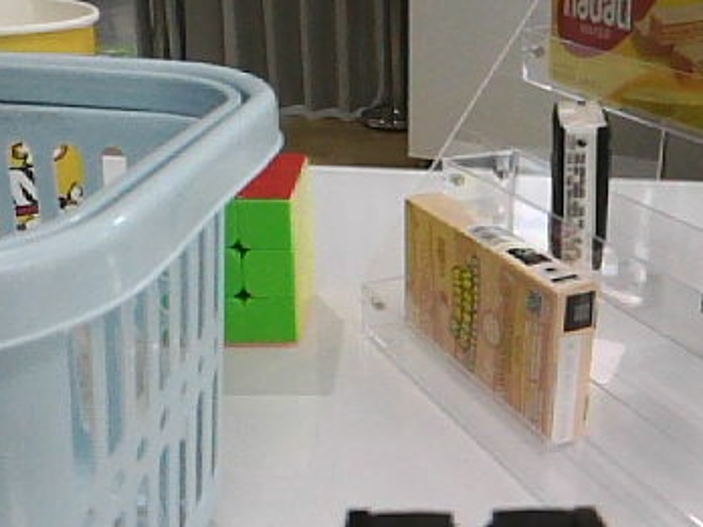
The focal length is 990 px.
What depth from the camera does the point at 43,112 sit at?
0.409 m

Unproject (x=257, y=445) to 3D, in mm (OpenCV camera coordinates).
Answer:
(-46, 89, 489)

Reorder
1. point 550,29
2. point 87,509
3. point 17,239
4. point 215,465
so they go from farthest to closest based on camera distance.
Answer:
1. point 550,29
2. point 215,465
3. point 87,509
4. point 17,239

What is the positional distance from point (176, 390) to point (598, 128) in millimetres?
239

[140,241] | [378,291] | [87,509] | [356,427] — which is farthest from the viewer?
[378,291]

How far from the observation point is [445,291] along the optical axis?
538 mm

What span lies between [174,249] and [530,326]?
23.8 cm

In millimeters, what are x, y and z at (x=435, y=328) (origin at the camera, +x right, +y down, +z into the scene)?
(47, 36, 558)

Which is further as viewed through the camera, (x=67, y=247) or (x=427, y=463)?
(x=427, y=463)

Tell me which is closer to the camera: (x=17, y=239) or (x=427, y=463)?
(x=17, y=239)

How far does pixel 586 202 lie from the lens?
47.9cm

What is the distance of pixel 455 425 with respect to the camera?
19.73 inches

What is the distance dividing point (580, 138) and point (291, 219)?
17.1 centimetres

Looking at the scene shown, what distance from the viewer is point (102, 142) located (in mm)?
408

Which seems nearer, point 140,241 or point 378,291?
point 140,241

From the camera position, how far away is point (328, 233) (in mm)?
761

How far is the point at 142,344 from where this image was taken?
1.004 ft

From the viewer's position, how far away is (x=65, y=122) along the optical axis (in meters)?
0.409

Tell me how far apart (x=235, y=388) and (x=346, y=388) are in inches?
2.35

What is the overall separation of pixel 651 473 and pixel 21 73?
0.322m

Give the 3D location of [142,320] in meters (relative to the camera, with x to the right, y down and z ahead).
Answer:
(-0.061, 0.017, 0.302)

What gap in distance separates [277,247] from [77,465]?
0.285 meters

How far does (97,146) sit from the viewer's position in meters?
0.409
